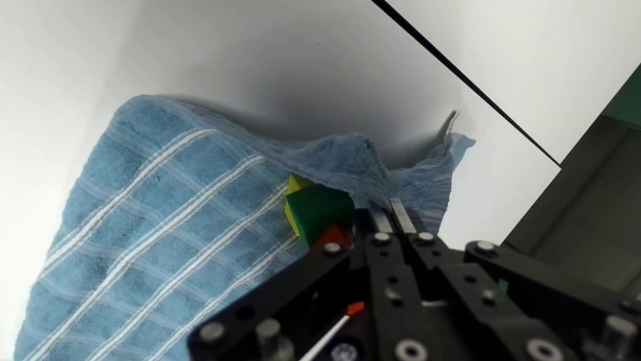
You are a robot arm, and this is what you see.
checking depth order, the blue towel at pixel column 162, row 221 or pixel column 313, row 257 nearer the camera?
Of the blue towel at pixel column 162, row 221 and pixel column 313, row 257, nearest the camera position is pixel column 313, row 257.
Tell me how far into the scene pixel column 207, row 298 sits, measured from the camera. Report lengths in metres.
From where the picture was taken, pixel column 207, row 298 is about 0.398 metres away.
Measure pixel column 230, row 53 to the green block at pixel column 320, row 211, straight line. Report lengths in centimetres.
Between pixel column 230, row 53 and the green block at pixel column 320, row 211, the distance is 15.7 centimetres.
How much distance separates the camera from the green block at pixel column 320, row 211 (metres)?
The green block at pixel column 320, row 211 lies at roughly 0.319 metres from the camera.
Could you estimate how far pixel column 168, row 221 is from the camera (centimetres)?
The camera is separated from pixel column 168, row 221 by 33.6 centimetres.
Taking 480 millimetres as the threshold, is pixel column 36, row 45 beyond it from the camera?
Nope
